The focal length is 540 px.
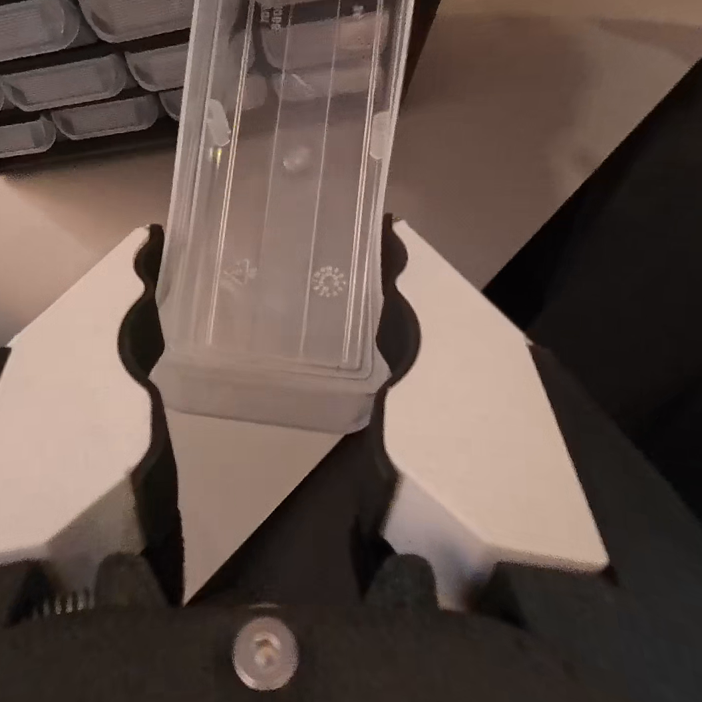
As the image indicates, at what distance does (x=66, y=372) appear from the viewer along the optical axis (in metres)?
0.080

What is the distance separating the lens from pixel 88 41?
0.627 ft

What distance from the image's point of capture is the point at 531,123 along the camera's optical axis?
12.60 inches

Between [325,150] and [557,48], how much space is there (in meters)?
0.244

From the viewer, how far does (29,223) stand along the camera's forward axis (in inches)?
12.17

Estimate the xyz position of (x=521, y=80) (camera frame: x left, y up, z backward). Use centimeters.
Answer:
(-9.7, 16.2, -31.7)

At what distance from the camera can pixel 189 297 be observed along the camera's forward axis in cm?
14.2

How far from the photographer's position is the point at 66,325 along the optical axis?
0.291 feet

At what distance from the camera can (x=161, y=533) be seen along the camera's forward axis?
78 mm

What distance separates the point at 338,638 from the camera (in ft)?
0.179

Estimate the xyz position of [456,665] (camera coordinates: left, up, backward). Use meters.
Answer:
(-0.008, -0.027, -0.055)

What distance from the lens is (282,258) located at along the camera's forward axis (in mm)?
152

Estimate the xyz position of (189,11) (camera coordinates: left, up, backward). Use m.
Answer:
(0.058, 0.121, -0.169)
